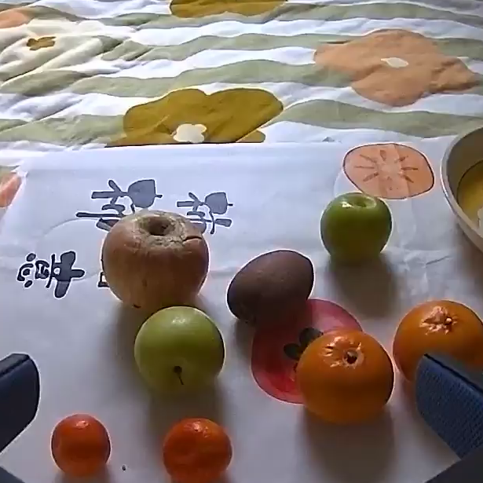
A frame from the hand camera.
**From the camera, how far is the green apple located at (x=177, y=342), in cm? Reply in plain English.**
Relative to the camera, the green apple located at (x=177, y=342) sits at a depth of 34.3 cm.

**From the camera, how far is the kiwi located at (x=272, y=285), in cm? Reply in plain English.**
Relative to the camera, the kiwi located at (x=272, y=285) sits at a depth of 38.8 cm.

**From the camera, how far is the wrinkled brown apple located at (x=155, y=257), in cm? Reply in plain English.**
Relative to the camera, the wrinkled brown apple located at (x=155, y=257) sits at a depth of 37.3 cm.

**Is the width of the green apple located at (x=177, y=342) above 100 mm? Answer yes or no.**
no

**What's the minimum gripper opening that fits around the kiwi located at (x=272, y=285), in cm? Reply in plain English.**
The kiwi located at (x=272, y=285) is approximately 6.3 cm in width.

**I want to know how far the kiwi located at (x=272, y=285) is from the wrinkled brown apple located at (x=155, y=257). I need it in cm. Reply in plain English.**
From the kiwi located at (x=272, y=285) to the wrinkled brown apple located at (x=155, y=257) it is 8.0 cm.

